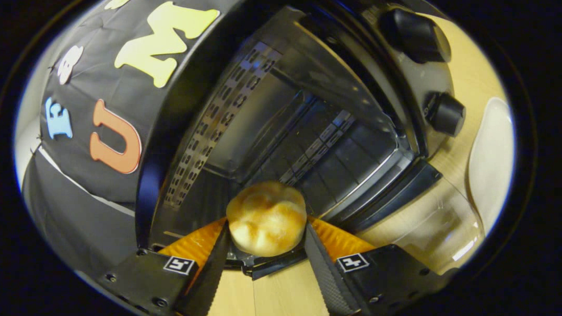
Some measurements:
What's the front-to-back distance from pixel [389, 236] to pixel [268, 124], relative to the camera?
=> 30.0 cm
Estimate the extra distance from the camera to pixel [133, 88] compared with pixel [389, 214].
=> 17.2 cm
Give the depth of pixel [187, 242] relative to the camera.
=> 8.5 cm
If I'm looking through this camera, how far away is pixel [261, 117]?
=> 43.0 cm
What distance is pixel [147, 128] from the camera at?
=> 42.2 cm
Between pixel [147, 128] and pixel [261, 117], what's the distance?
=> 40.2 cm
